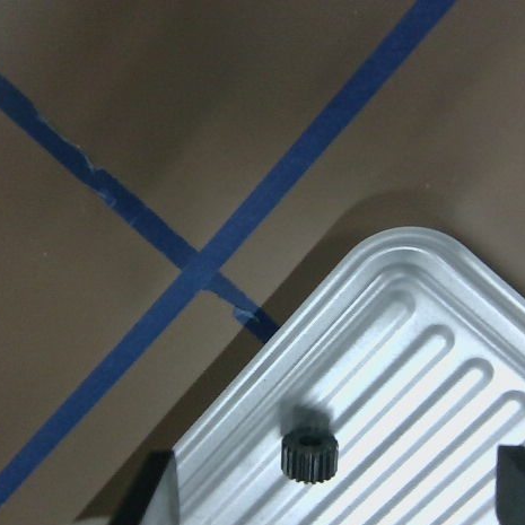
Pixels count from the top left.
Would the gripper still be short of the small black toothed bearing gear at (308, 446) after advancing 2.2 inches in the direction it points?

No.

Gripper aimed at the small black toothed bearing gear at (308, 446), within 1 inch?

Yes.

